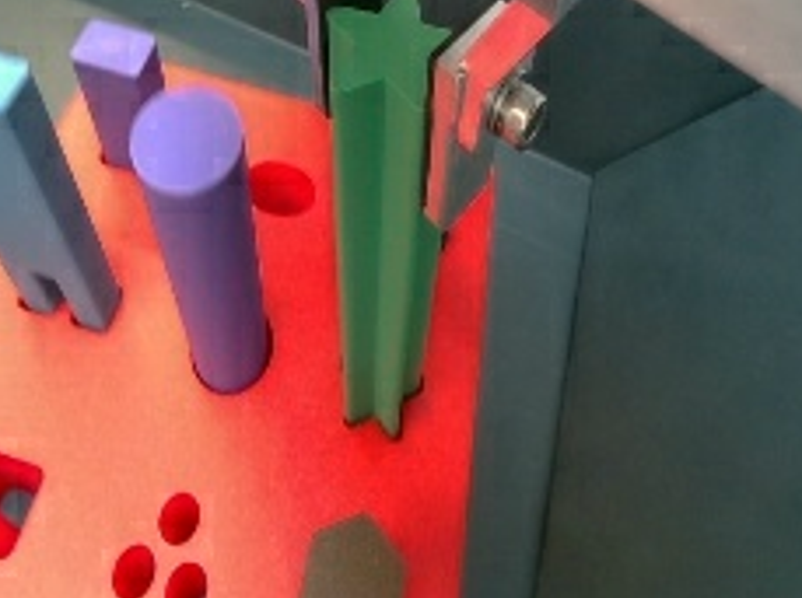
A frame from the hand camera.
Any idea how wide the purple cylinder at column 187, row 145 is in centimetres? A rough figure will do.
3 cm
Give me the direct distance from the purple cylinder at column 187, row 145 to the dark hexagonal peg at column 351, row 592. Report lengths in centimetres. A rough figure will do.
11 cm
